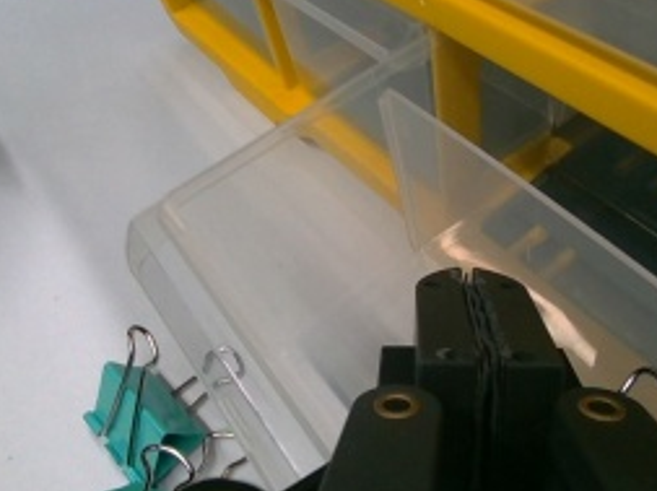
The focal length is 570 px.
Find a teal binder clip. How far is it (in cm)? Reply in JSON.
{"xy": [141, 416], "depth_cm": 19.3}
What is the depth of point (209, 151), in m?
0.303
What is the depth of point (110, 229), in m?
0.278
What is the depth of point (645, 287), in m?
0.114
